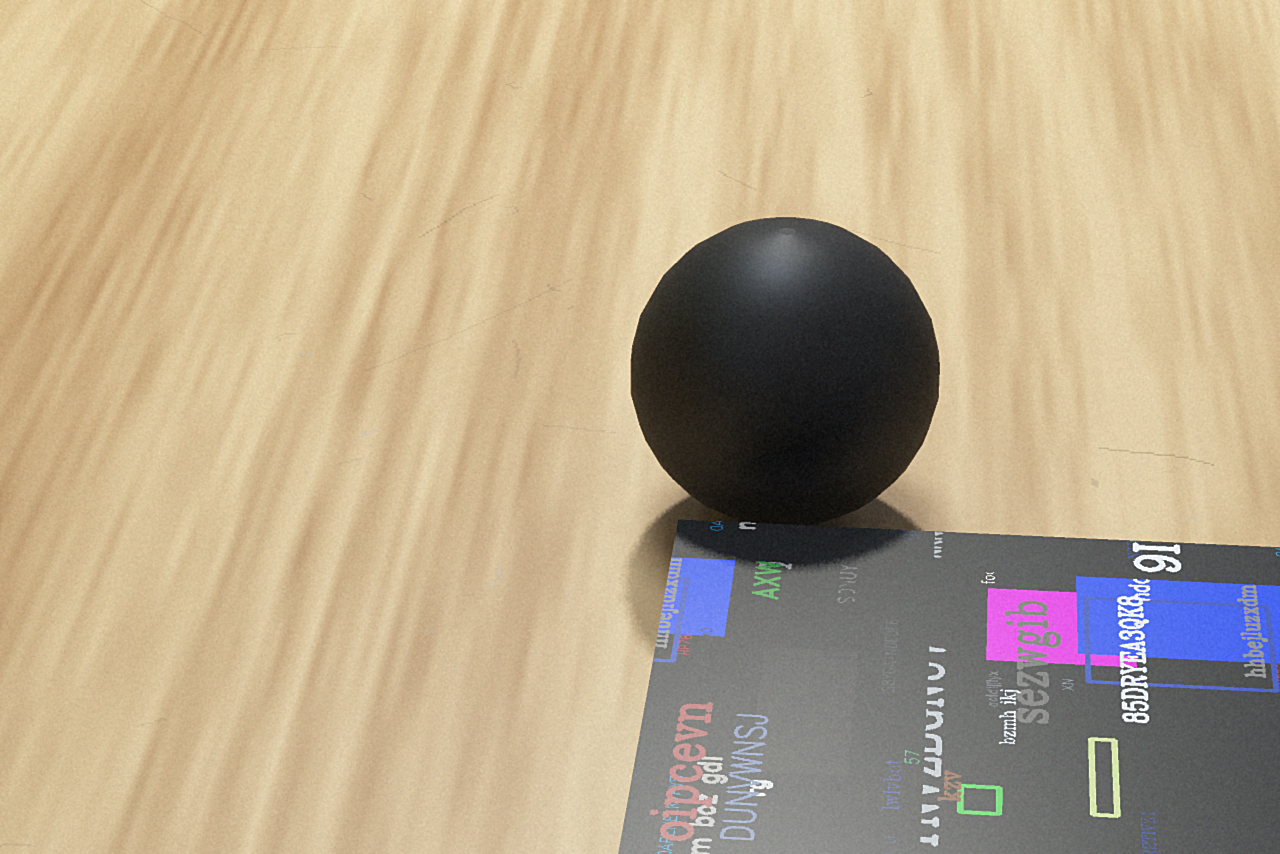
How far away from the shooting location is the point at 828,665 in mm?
424

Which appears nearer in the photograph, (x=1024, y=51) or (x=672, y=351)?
(x=672, y=351)

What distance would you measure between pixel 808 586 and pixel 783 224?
0.179 ft

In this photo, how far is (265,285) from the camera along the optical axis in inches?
21.57

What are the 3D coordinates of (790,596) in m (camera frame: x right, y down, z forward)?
(0.019, 0.022, 0.438)

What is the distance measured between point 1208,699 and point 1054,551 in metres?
0.038

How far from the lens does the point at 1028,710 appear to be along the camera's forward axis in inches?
16.33

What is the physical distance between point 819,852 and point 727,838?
1.1cm

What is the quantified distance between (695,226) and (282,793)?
17.2 centimetres

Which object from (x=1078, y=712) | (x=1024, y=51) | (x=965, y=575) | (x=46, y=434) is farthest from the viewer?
(x=1024, y=51)

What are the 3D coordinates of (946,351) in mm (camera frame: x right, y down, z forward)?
(47, -12, 527)

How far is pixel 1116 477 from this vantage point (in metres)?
0.492

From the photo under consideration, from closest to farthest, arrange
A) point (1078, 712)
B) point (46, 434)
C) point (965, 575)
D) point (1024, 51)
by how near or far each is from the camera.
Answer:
point (1078, 712), point (965, 575), point (46, 434), point (1024, 51)

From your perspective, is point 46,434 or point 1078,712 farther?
point 46,434

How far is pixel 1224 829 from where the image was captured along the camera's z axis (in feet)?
1.289

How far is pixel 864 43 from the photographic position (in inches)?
25.05

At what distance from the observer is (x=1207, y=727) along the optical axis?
0.411m

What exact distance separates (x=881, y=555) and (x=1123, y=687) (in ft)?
0.138

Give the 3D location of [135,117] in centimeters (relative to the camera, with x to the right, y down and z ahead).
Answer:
(-8.9, -5.5, 60.7)

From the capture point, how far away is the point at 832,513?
46.8 cm

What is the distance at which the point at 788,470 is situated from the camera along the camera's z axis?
1.501 feet

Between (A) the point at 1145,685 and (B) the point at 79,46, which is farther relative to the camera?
(B) the point at 79,46

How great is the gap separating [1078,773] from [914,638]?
0.035 m
